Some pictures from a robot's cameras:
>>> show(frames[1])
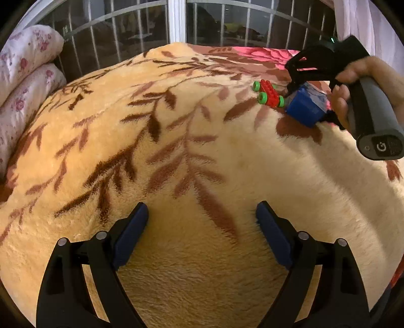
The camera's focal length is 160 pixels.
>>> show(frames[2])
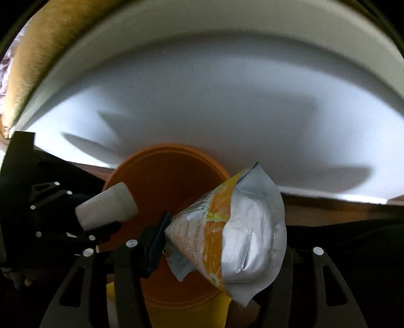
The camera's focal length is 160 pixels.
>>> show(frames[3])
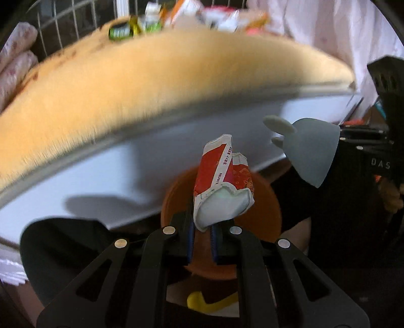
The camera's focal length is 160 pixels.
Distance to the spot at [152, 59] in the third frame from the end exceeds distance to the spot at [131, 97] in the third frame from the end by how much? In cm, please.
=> 13.6
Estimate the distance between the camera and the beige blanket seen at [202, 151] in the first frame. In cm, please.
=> 15.9
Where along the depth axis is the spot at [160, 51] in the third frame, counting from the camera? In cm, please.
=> 11.1
